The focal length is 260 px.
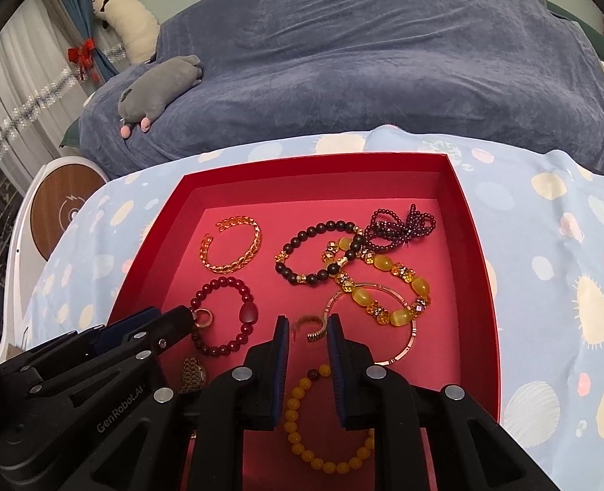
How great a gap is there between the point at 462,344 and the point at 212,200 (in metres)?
0.251

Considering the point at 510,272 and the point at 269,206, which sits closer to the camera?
the point at 510,272

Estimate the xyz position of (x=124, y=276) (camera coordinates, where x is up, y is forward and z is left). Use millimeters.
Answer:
(-32, 244, 204)

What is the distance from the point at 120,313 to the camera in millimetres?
156

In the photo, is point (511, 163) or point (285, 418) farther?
point (511, 163)

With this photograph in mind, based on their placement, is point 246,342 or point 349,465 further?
point 246,342

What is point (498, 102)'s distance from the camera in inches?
18.45

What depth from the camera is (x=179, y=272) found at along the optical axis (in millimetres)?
220

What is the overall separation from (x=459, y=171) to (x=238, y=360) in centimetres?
26.3

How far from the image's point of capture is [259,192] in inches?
9.27

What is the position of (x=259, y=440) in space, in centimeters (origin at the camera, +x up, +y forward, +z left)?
(-11.7, 12.3, 2.7)

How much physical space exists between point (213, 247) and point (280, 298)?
0.088 metres

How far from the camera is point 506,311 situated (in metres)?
0.132

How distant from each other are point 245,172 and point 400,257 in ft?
0.485

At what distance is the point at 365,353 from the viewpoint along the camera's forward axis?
0.089 metres

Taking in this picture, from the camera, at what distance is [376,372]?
0.074m

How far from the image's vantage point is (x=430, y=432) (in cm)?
5.9
